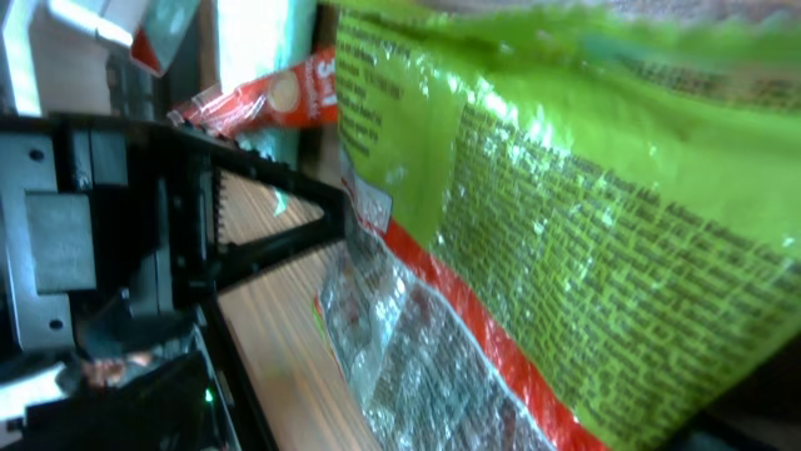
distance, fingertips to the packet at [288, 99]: 11.8 cm
